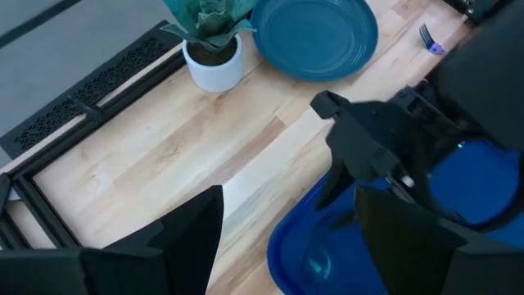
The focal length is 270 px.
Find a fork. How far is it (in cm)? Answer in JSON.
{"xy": [435, 48], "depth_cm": 54.8}
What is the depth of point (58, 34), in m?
1.477
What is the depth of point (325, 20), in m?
0.556
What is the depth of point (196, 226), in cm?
7.5
